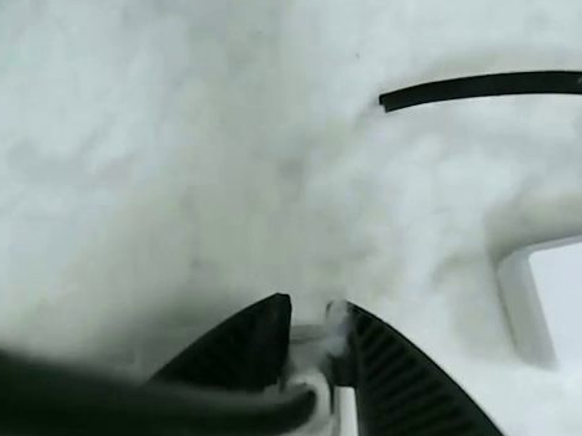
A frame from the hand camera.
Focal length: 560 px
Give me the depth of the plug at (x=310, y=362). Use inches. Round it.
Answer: 5 inches
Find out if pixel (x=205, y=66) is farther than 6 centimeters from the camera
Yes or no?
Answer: Yes
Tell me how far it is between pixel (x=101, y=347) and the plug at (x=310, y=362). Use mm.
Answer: 52 millimeters
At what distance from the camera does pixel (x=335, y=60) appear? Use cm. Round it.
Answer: 15 centimeters
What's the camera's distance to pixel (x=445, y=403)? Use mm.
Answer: 97 millimeters
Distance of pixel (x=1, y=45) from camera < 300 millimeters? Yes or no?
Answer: Yes
